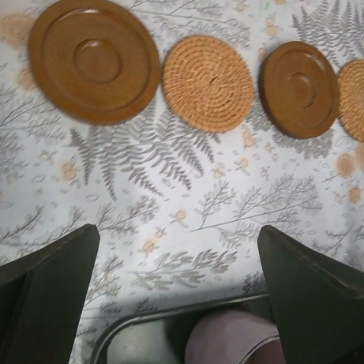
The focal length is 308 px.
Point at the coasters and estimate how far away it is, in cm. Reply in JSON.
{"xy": [209, 83], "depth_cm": 30.2}
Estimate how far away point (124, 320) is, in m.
0.247
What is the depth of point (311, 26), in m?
0.364
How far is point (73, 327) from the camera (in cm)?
11.8
